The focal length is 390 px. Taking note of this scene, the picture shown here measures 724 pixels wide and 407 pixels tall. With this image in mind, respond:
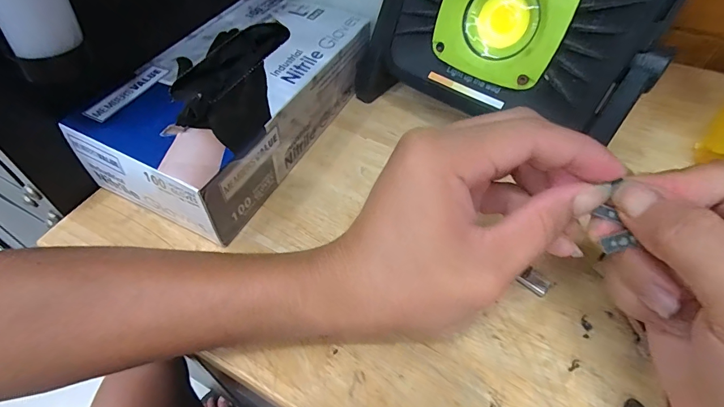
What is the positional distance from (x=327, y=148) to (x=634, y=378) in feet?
0.810

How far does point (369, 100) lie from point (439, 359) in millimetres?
224

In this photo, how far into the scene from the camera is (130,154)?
22.8 cm

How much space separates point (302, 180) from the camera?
0.991 feet

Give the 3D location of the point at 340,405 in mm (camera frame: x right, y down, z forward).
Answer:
(-12, 106, 207)

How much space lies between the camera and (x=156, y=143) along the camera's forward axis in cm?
23.0

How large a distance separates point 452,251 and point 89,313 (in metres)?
0.162

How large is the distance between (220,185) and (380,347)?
13.3 cm

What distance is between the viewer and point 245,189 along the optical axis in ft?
0.841

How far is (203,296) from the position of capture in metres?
0.178

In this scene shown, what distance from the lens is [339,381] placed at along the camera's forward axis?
21.7 cm

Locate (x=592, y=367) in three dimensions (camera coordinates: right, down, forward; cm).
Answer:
(12.7, 9.1, 22.7)

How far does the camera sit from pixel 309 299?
0.182m

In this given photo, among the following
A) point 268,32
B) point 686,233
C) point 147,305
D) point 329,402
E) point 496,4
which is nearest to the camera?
point 686,233

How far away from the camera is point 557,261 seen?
0.873 ft

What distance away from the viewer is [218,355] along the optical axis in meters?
0.220

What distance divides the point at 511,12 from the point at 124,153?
27.5 cm

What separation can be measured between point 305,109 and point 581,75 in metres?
0.185

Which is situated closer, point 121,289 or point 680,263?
point 680,263

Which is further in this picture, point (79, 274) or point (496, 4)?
point (496, 4)

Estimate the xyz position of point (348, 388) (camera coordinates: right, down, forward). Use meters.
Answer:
(-0.008, 0.101, 0.214)

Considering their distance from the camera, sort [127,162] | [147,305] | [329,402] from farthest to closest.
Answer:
[127,162]
[329,402]
[147,305]

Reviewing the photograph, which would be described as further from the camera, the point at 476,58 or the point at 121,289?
the point at 476,58
